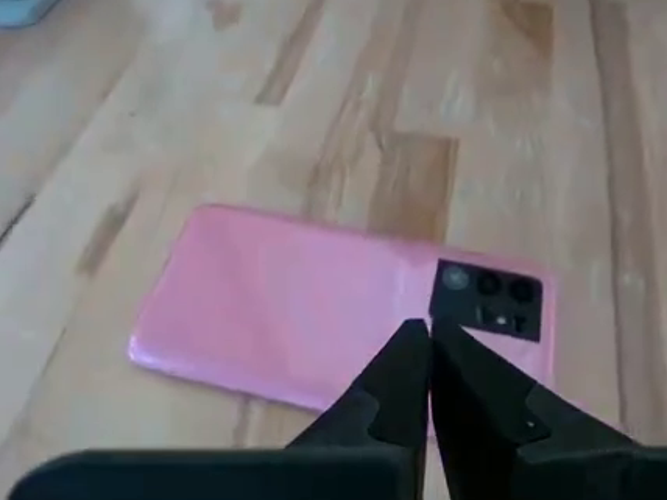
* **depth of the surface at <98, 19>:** 0.304 meters
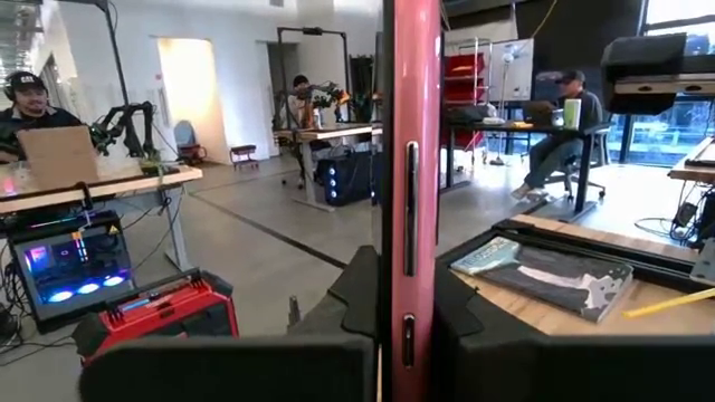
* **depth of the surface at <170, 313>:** 1.378 meters
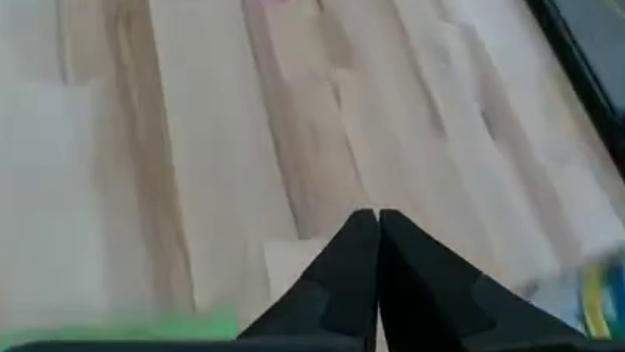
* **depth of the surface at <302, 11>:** 0.412 meters
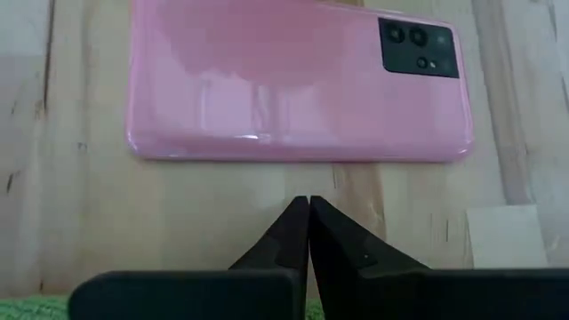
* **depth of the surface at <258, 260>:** 0.060 meters
